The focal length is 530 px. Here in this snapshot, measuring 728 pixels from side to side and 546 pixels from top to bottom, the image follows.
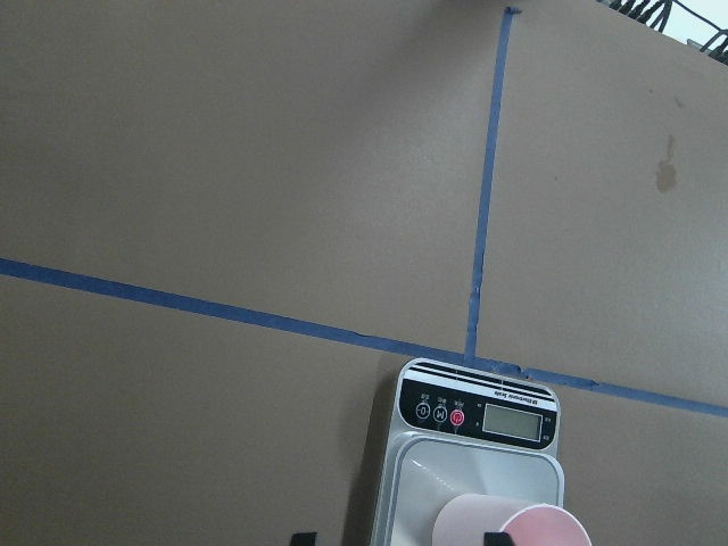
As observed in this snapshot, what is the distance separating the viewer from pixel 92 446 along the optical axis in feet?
1.09

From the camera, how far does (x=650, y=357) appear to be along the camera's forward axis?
1.664ft

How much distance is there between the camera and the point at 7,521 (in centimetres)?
31.0

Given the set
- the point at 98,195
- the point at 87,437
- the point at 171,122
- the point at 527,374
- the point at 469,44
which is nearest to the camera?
the point at 87,437

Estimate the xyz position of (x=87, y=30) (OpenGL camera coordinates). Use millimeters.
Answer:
(-196, 174, -372)

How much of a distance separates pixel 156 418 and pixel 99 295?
8.9cm

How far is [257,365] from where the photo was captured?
37.6 cm

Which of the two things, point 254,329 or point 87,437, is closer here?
point 87,437

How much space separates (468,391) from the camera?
1.351 feet

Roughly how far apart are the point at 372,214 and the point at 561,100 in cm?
24.1

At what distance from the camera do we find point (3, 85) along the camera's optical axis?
34.7 cm

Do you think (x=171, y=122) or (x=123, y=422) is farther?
(x=171, y=122)

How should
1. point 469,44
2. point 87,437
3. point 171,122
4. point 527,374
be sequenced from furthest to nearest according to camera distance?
point 469,44 → point 527,374 → point 171,122 → point 87,437

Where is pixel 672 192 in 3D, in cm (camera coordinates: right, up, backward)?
(32.3, 8.7, -55.3)

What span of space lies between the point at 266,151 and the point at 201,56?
86 mm

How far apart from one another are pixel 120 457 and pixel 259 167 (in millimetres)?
222

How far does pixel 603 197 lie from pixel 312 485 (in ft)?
1.25

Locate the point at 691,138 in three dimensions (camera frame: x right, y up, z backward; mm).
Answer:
(357, 151, -577)

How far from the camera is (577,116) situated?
52.3cm

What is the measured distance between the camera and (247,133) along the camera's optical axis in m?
0.40

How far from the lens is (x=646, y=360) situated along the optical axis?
50.5cm

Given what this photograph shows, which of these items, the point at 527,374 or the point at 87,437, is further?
the point at 527,374

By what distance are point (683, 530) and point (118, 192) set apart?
1.847 feet
